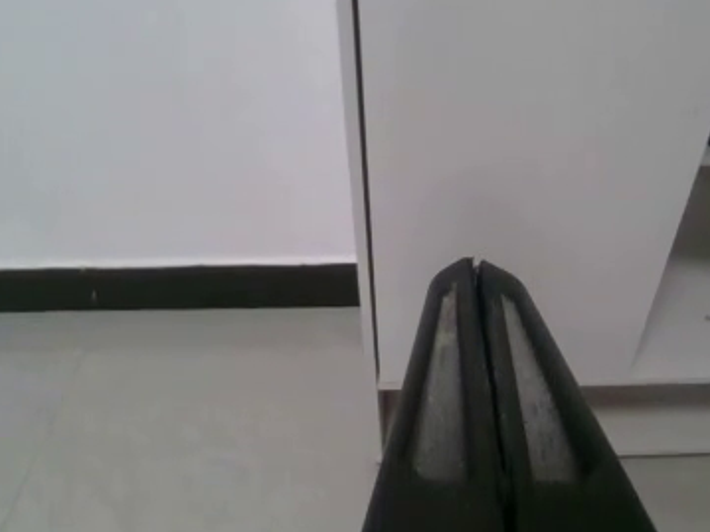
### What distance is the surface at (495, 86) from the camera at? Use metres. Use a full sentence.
The surface at (495, 86) sits 0.452 m from the camera.

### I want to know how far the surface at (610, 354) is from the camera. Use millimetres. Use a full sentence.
In camera coordinates, the surface at (610, 354) has a depth of 617 mm.

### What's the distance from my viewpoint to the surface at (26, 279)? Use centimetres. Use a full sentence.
The depth of the surface at (26, 279) is 92.1 cm.

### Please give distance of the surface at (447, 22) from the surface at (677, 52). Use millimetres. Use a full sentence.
Taking depth into account, the surface at (447, 22) and the surface at (677, 52) are 161 mm apart.

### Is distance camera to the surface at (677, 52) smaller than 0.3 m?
no

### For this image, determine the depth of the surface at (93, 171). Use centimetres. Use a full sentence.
In camera coordinates, the surface at (93, 171) has a depth of 83.7 cm.

